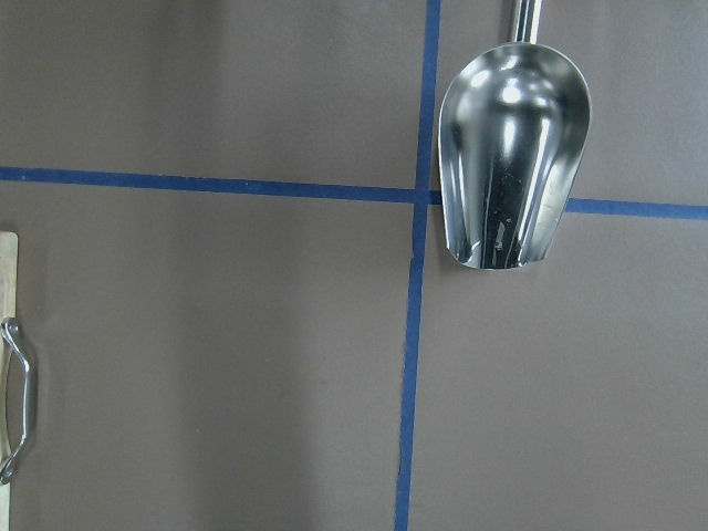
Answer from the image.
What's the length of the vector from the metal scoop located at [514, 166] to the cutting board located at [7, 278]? 14.1 inches
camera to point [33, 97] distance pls 14.5 inches
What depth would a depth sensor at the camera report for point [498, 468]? 14.6 inches
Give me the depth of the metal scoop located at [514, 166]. 13.2 inches
